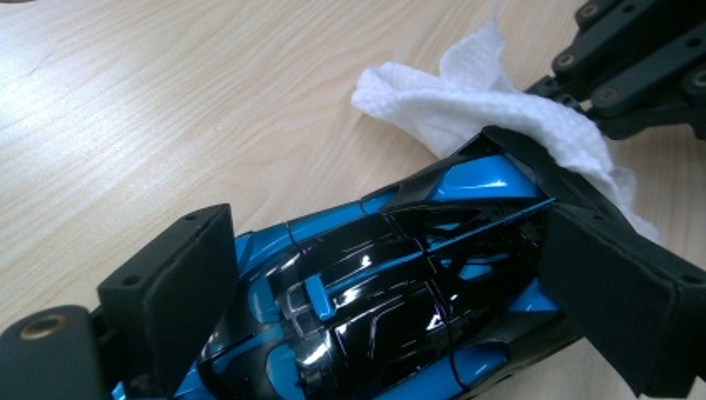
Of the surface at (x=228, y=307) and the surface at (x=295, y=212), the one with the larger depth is the surface at (x=295, y=212).
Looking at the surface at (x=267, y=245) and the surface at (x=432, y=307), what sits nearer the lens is the surface at (x=432, y=307).
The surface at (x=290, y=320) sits 3.5 inches from the camera.
